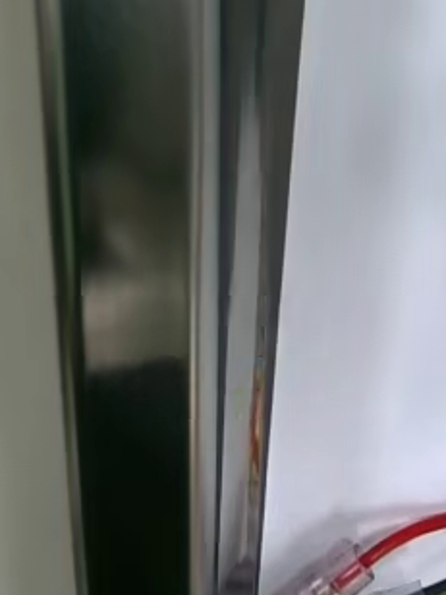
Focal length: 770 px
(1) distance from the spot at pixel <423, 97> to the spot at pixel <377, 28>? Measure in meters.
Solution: Around 0.012 m, point to point.
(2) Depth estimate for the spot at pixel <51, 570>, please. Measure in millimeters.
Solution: Depth: 138 mm.
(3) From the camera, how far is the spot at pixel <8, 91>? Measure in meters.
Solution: Close to 0.105 m.
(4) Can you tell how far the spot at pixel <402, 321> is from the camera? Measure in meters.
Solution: 0.125 m.
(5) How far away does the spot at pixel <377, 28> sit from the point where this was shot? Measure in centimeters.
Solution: I'd say 10.7 cm.
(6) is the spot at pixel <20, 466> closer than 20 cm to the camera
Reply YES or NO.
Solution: YES.
